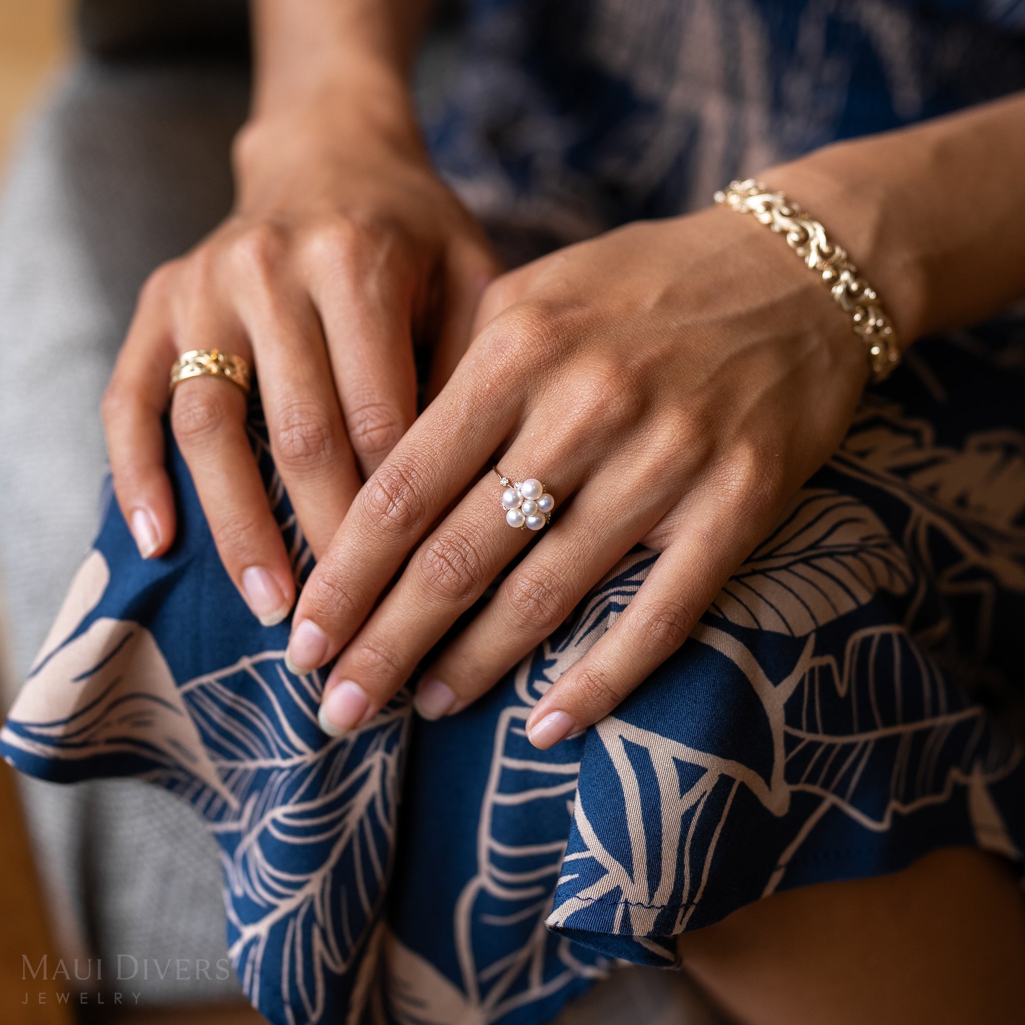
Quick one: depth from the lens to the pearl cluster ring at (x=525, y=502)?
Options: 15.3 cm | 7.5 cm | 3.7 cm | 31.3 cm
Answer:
31.3 cm
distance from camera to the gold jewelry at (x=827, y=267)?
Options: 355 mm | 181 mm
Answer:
355 mm
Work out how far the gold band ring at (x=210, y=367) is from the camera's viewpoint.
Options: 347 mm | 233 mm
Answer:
347 mm
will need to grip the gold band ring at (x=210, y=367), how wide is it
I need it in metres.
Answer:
0.007 m
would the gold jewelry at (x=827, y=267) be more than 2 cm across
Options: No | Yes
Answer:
No
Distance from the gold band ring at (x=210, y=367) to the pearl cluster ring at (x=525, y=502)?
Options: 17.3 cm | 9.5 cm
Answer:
9.5 cm
